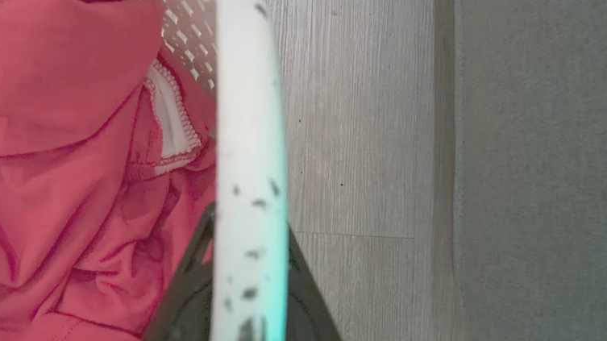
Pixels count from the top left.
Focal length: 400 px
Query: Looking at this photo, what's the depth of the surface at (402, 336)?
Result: 47.3 cm
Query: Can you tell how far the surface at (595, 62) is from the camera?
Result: 20.4 cm
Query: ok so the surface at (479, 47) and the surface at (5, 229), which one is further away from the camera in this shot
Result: The surface at (479, 47)
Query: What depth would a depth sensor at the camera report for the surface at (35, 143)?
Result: 14.0 cm
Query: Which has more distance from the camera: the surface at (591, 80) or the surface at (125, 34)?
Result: The surface at (591, 80)
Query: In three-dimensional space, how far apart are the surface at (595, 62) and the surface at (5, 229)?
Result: 27.8 cm
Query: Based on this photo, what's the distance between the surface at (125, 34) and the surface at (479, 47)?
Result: 23.3 cm
